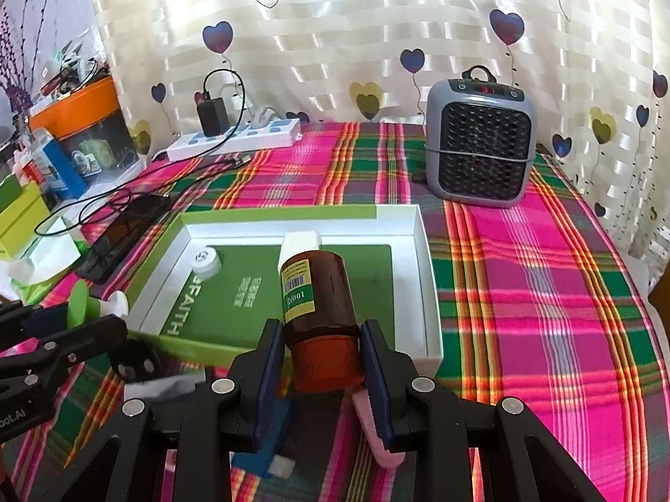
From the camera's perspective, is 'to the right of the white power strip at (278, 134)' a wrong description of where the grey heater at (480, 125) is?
no

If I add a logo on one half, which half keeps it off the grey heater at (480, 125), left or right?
left

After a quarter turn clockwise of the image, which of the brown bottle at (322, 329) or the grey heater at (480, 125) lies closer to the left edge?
the brown bottle

